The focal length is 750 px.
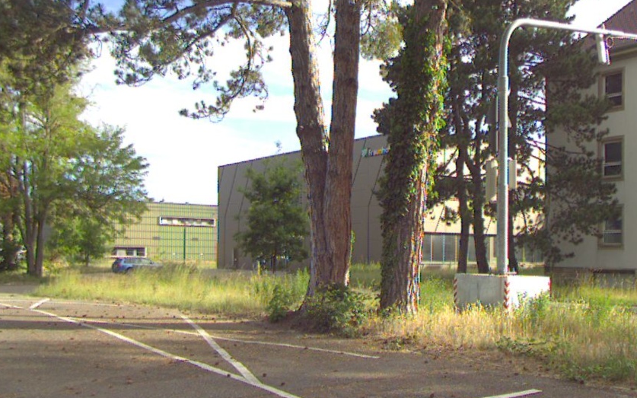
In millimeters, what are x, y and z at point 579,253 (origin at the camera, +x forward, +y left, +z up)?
(41202, -14251, -2896)

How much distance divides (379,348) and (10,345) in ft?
16.6

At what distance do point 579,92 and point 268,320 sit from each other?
33037mm

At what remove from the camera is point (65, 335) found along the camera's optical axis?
10888 millimetres

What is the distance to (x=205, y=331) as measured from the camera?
11.9 meters

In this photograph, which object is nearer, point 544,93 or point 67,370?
point 67,370

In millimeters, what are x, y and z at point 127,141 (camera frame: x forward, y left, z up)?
(39498, 10077, 2904)

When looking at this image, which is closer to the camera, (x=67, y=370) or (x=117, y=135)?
(x=67, y=370)

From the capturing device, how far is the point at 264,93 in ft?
63.4

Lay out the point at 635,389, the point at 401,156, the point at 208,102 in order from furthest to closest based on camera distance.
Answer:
the point at 208,102
the point at 401,156
the point at 635,389

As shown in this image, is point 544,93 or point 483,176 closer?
point 483,176

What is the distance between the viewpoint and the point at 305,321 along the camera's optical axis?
13150mm

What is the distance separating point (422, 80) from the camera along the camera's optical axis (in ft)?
44.8

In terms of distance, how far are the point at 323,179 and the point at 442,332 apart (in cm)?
369

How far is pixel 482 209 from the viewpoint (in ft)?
116

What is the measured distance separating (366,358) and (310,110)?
5.65 metres

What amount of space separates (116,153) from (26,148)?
4755mm

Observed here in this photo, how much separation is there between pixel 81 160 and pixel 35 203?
12.5ft

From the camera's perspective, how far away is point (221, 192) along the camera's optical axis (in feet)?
242

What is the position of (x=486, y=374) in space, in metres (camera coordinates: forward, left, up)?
(8.67, -1.96, -1.97)

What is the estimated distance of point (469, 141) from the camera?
119 ft

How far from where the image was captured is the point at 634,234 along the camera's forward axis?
38.7 metres

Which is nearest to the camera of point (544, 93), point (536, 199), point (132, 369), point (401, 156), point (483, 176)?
point (132, 369)
